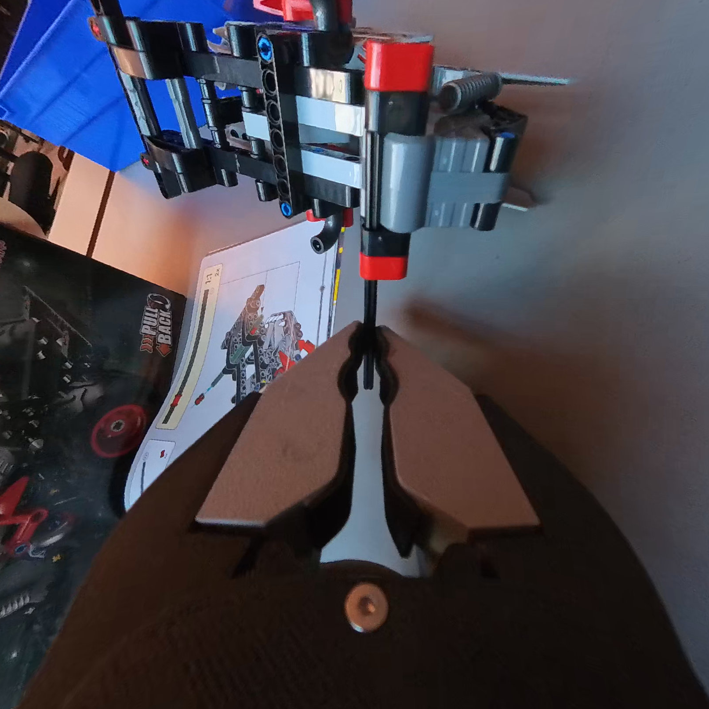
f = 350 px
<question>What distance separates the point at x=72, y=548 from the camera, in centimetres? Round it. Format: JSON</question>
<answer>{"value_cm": 20}</answer>
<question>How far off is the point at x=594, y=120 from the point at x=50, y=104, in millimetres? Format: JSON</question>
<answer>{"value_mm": 422}</answer>
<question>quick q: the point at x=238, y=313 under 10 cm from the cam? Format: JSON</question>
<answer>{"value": false}</answer>
